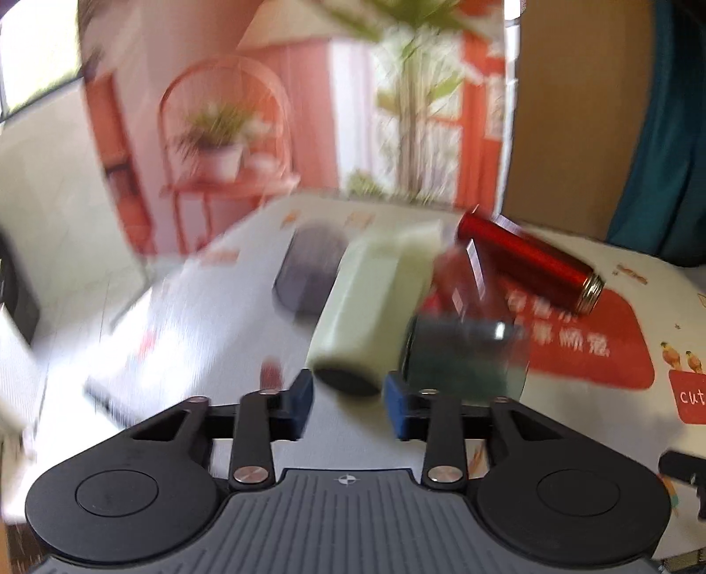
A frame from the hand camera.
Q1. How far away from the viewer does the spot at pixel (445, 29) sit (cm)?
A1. approximately 47.8 centimetres

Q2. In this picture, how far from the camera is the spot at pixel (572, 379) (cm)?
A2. approximately 25.7 centimetres

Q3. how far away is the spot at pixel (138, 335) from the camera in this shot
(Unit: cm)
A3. approximately 32.7 centimetres

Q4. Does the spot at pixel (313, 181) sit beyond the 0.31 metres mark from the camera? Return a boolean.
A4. true

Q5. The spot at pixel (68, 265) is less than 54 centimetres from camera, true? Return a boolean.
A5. false

